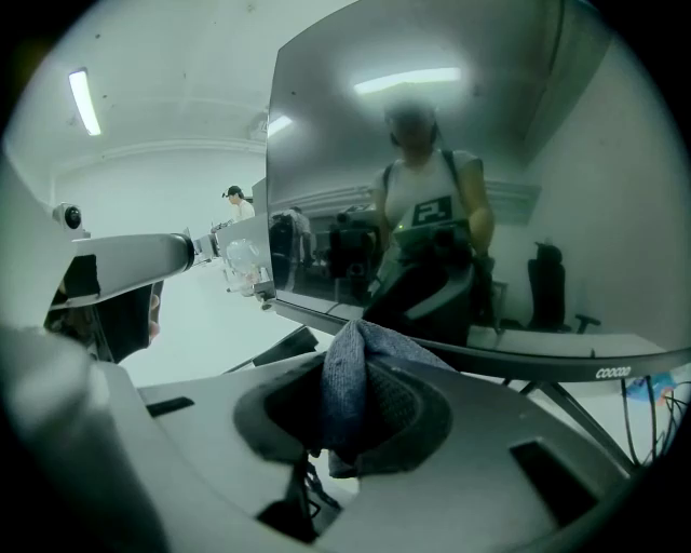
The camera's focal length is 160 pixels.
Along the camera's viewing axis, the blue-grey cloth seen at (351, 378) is 7 cm out.
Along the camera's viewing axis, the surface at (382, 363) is 8 cm out.
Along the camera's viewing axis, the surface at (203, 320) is 37 cm out.
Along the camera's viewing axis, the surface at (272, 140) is 13 cm out.
